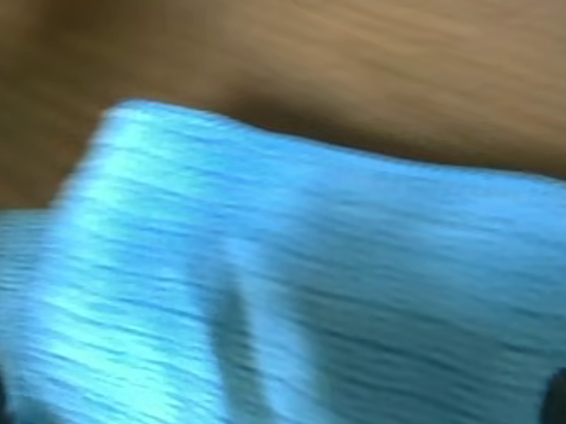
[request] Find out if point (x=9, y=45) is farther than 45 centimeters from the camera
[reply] no
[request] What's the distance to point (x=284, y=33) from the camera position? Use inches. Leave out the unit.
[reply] 7.6
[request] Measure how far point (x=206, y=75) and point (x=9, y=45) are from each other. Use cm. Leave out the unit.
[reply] 8.9
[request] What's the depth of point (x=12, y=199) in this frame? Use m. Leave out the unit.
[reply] 0.202
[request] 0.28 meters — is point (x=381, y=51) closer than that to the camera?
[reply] yes
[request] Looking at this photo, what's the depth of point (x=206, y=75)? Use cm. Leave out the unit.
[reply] 19.5
